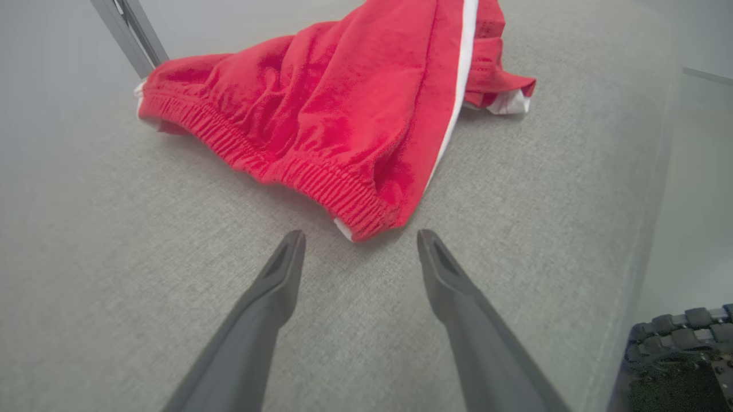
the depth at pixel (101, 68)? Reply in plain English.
The depth of pixel (101, 68) is 19.1 inches.
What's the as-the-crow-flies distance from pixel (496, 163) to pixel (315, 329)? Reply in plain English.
Between pixel (496, 163) and pixel (315, 329), the distance is 5.9 inches.
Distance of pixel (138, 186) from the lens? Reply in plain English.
From the viewpoint of this photo, pixel (138, 186) is 6.6 inches away.
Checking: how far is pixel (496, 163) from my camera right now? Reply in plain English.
The distance from the camera to pixel (496, 163) is 7.2 inches.
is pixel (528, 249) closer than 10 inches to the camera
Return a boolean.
true
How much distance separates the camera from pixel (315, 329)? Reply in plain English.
From where the picture was taken, pixel (315, 329) is about 4.8 inches away.
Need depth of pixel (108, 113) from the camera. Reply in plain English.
Pixel (108, 113) is at a depth of 8.7 inches.
